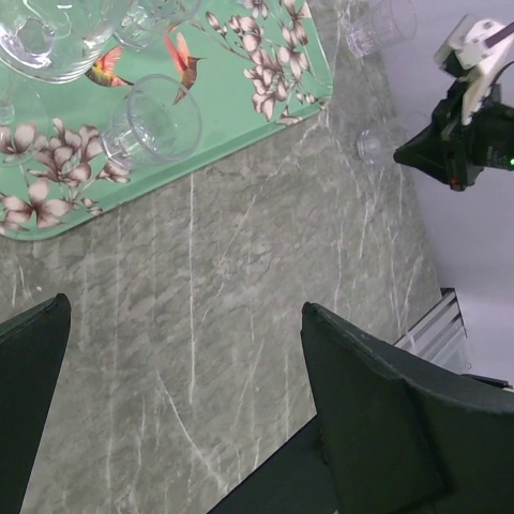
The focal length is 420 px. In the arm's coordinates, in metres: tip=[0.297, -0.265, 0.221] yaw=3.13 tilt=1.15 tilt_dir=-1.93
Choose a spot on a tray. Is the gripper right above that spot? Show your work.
Tray: at (229, 116)
Going straight down, the gripper lands at: (32, 314)
Offset right in the image ≈ 0.180 m
Offset up in the image ≈ 0.209 m
Image right, in the arm's axes = (cos(yaw), sin(yaw)) = (cos(3.13), sin(3.13)) = (-1.000, 0.012)
Image up, in the arm's axes = (-sin(yaw), cos(yaw)) = (-0.012, -1.000)
Move = offset right × image right + offset up × image up = 0.180 × (-1.000, 0.012) + 0.209 × (-0.012, -1.000) = (-0.183, -0.207) m
New position = tip + move = (0.297, -0.265) + (-0.183, -0.207) = (0.114, -0.472) m
Distance to move = √((-0.183)² + (-0.207)²) = 0.276 m
Lined up (within 0.02 m)? 0.276 ≥ 0.02, so no
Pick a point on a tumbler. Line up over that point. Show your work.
Tumbler: at (151, 123)
Going straight down, the gripper lands at: (32, 314)
Offset right in the image ≈ 0.085 m
Offset up in the image ≈ 0.170 m
Image right, in the arm's axes = (cos(yaw), sin(yaw)) = (cos(3.13), sin(3.13)) = (-1.000, 0.012)
Image up, in the arm's axes = (-sin(yaw), cos(yaw)) = (-0.012, -1.000)
Move = offset right × image right + offset up × image up = 0.085 × (-1.000, 0.012) + 0.170 × (-0.012, -1.000) = (-0.087, -0.169) m
New position = tip + move = (0.297, -0.265) + (-0.087, -0.169) = (0.210, -0.434) m
Distance to move = √((-0.087)² + (-0.169)²) = 0.190 m
Already lined up (within 0.02 m)? 0.190 ≥ 0.02, so no
